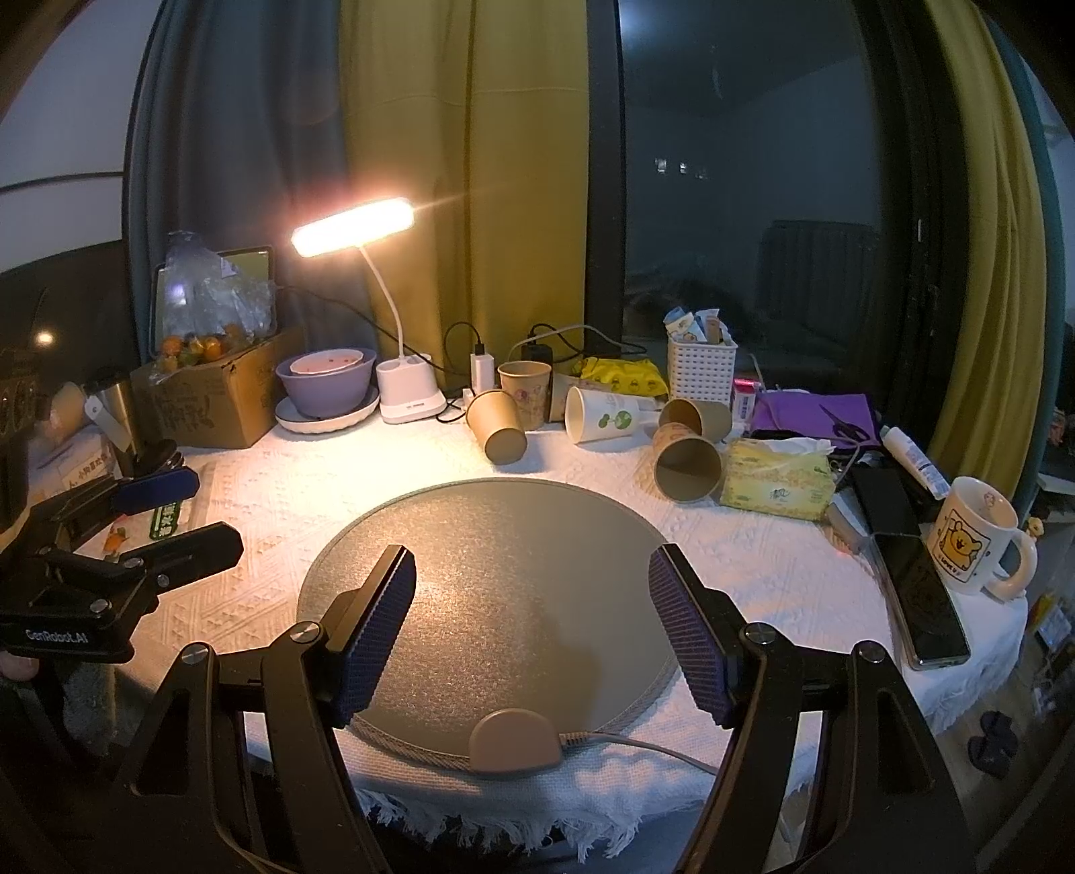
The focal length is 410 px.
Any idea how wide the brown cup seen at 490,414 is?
My estimate is 5.6 cm.
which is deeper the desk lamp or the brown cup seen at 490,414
The farther one is the desk lamp.
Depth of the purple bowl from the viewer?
The purple bowl sits about 54.8 cm away.
